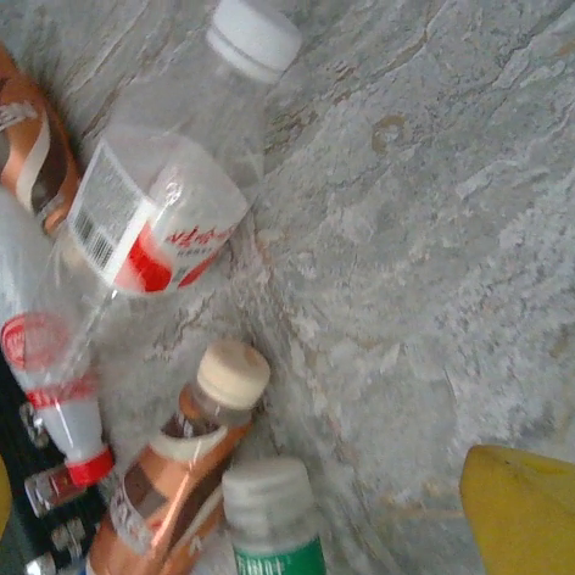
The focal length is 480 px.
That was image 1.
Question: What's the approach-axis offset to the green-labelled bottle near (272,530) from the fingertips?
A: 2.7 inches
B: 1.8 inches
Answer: A

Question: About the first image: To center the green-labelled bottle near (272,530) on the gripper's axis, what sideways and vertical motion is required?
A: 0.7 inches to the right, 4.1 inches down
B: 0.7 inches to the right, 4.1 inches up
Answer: A

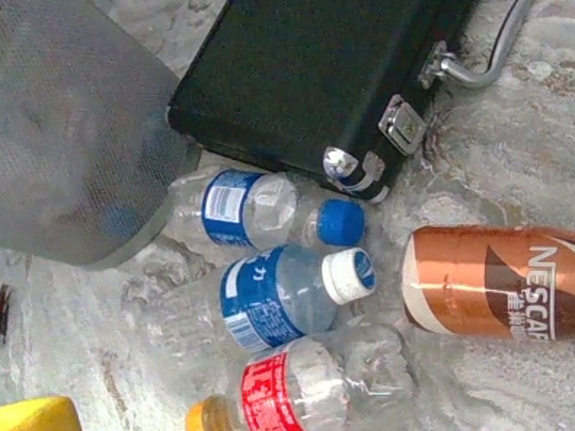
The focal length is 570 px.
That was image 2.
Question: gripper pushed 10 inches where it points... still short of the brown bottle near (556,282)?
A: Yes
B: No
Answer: B

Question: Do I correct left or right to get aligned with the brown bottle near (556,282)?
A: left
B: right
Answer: B

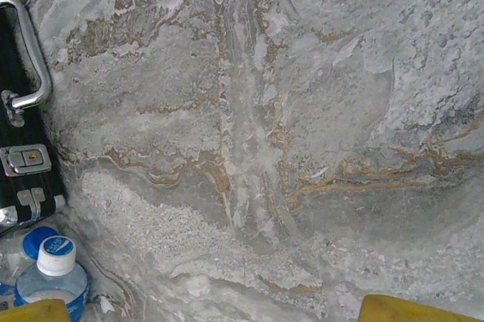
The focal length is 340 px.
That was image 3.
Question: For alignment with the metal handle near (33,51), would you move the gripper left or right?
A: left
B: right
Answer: A

